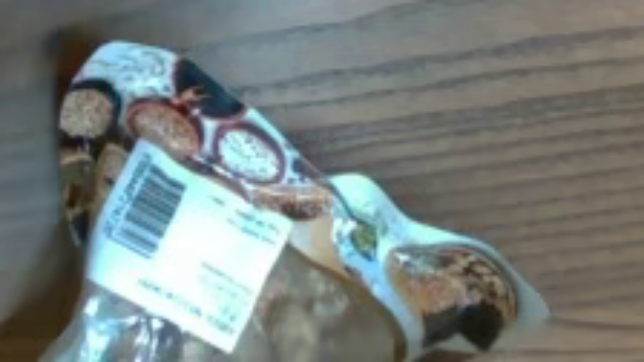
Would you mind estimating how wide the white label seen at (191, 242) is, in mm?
About 45 mm

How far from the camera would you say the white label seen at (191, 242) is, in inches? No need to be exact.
About 9 in

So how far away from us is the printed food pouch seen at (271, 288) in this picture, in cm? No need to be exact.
About 25 cm

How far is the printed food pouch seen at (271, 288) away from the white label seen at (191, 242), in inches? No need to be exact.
About 1 in

